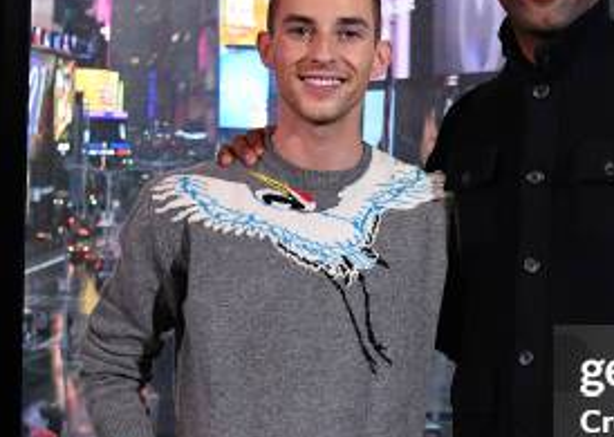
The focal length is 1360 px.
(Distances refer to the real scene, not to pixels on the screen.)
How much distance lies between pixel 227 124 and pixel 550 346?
1.45m

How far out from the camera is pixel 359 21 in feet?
4.90

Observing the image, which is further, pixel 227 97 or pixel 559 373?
pixel 227 97

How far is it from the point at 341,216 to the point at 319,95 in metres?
0.14

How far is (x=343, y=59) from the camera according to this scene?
1490mm

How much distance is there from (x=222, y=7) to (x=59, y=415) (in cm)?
92

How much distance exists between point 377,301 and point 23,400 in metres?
1.61

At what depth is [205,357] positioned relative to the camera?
147 centimetres

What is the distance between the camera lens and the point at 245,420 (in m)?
1.45

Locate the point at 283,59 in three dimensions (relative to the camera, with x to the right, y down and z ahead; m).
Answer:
(-0.03, -0.18, 1.50)

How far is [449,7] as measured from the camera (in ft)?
9.09

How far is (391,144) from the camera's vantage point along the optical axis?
278 cm

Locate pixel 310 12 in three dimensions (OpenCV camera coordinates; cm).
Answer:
(0, -22, 149)

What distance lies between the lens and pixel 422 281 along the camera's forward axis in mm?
1525

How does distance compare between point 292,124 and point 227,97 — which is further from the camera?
point 227,97

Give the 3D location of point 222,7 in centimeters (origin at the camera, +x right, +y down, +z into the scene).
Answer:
(-17, -43, 282)

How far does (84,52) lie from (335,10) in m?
1.44

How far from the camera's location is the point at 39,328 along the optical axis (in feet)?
9.50

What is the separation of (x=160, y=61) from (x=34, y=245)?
47 centimetres

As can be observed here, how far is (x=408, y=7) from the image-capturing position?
279cm
